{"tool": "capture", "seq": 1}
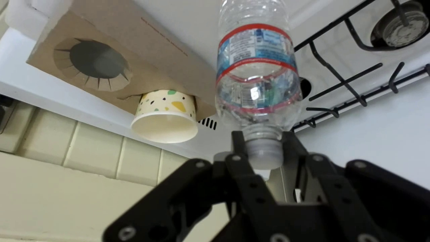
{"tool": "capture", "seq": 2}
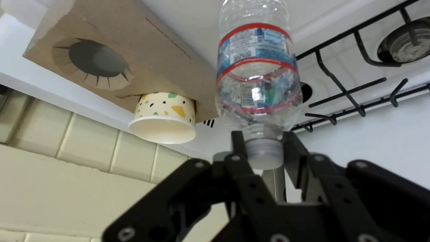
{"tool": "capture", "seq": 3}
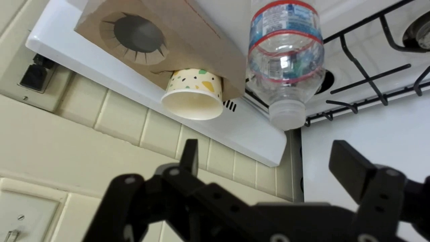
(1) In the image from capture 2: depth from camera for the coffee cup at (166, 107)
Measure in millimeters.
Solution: 303 millimetres
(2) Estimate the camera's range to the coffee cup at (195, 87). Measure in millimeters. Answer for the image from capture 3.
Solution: 323 millimetres
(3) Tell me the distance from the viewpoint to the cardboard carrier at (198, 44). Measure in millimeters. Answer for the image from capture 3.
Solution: 314 millimetres
